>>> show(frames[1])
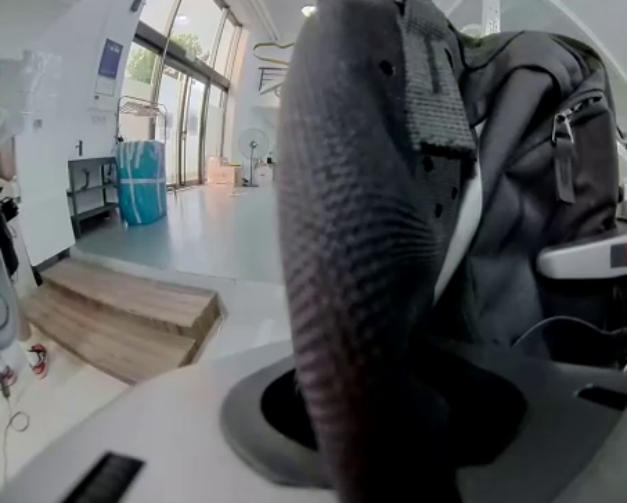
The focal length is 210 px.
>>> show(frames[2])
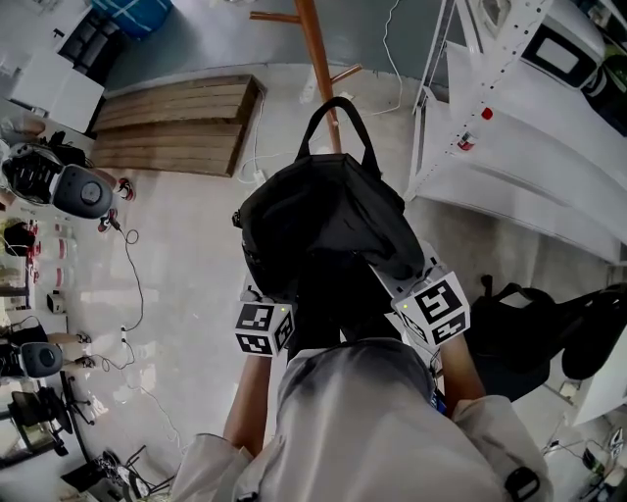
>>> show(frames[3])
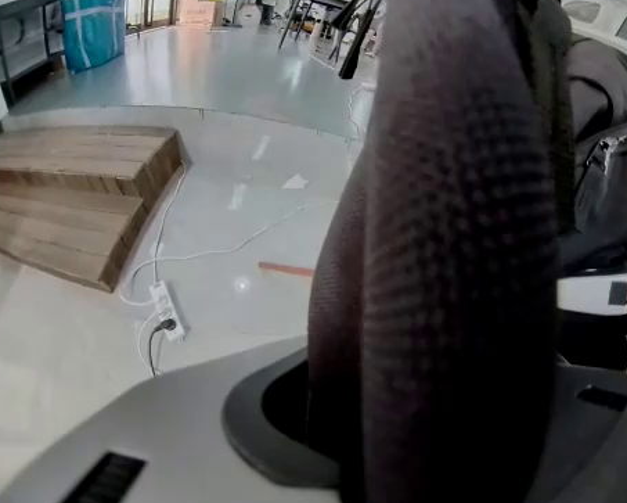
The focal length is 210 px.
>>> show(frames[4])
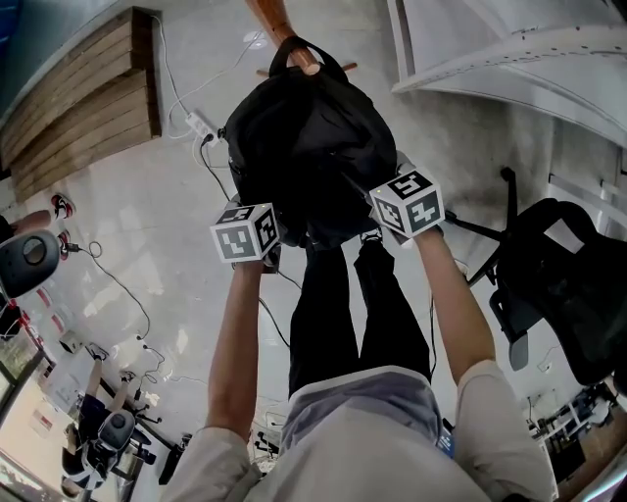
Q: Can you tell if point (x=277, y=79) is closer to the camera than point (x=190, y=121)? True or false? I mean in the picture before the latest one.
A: false
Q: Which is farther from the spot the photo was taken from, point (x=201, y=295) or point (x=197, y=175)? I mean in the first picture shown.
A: point (x=197, y=175)
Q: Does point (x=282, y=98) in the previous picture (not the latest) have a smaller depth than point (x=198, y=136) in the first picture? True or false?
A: true
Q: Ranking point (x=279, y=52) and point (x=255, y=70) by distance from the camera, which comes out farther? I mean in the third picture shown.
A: point (x=279, y=52)
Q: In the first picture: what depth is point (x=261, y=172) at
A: 5.21 m
